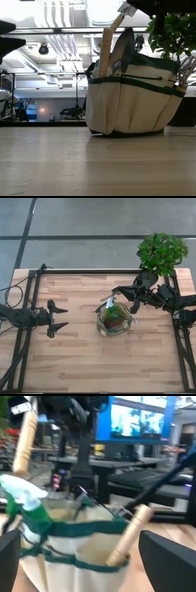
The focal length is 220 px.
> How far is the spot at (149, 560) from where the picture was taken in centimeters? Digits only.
10.1
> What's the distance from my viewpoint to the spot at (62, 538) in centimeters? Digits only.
25.2
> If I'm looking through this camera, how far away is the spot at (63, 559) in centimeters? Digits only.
25.3
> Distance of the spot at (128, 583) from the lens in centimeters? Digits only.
39.4
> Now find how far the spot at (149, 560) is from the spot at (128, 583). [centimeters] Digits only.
32.3
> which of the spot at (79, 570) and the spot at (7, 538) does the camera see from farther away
spot at (79, 570)
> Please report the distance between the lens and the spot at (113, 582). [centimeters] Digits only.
26.0
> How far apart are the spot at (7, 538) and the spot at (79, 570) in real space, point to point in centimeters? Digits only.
17.6
